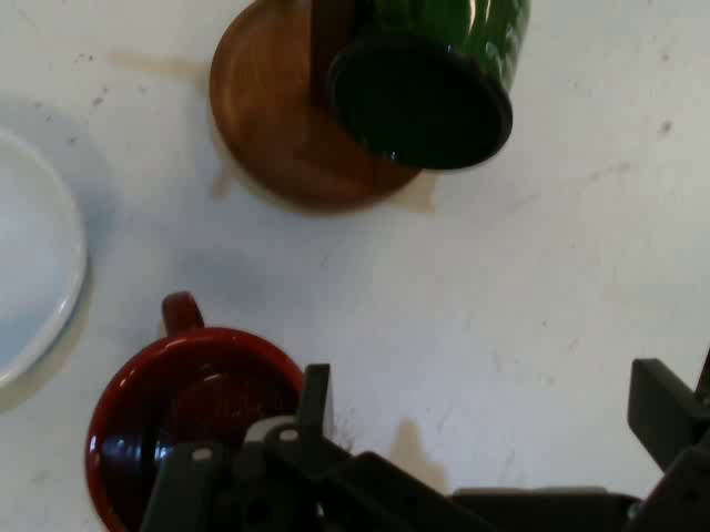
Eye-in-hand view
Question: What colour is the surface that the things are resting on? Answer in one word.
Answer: White

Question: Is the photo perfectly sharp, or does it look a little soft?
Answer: The photo looks a little soft and grainy rather than perfectly sharp.

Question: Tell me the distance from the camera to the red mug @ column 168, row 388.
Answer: 338 mm

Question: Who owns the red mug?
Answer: Can't tell from the photo.

